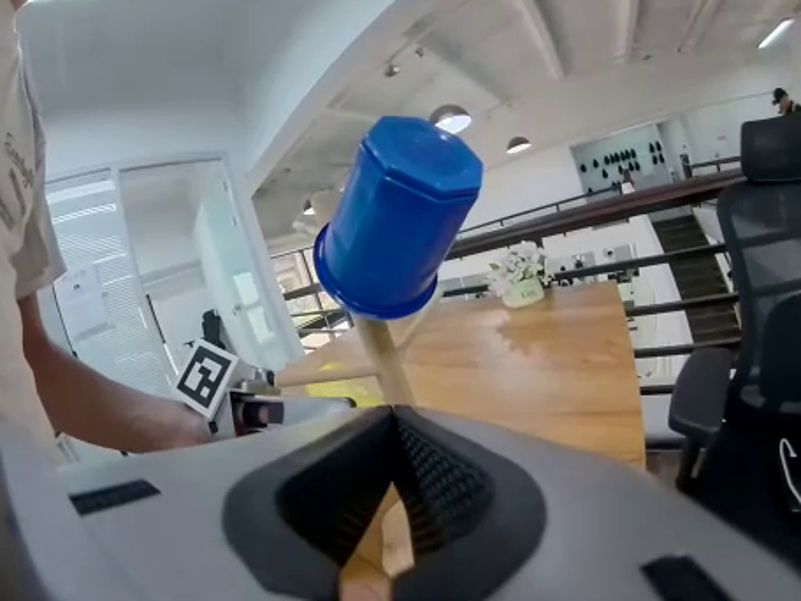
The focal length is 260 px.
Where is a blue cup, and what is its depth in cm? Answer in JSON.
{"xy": [415, 183], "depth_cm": 8.3}
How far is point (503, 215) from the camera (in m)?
6.558
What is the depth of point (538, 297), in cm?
74.3
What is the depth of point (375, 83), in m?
3.528
